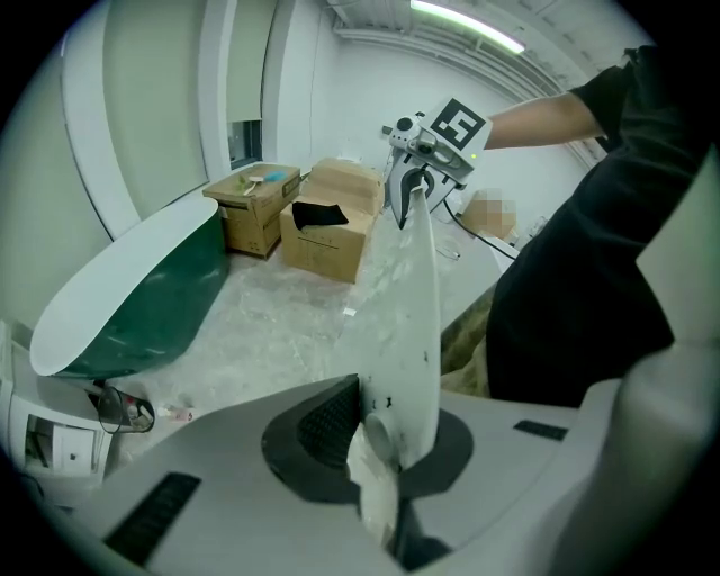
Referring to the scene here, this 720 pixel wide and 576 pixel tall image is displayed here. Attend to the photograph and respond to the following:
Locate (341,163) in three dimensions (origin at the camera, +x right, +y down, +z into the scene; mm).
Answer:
(-190, -1165, 1382)

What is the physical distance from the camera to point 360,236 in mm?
1102

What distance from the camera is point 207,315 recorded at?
93.6 cm

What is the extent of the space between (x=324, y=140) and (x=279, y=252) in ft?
9.18

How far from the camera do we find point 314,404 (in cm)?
6.9

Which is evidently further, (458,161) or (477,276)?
(477,276)

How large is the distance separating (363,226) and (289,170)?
100.4 cm

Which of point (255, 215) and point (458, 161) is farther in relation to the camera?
point (255, 215)

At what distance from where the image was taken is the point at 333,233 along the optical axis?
1101 mm

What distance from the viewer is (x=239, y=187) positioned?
99.9cm

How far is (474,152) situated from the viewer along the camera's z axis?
0.520 feet

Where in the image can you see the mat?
[410, 303]

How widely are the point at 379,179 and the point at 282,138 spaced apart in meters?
1.80

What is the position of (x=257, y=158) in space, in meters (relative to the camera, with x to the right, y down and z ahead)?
(-1.531, -1.905, 1.899)

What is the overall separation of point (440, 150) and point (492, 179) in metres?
4.25

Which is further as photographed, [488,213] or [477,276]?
[488,213]

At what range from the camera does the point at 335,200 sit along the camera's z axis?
1.26m

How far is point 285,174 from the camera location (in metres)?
1.25
